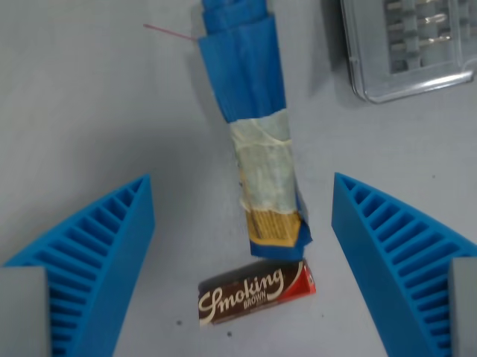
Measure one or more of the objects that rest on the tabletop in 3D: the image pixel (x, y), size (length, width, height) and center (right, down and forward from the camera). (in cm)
1. brown rolling paper pack: [269, 285]; [7.5, 1.7, 2.3]; [1.0, 7.1, 29.0] cm

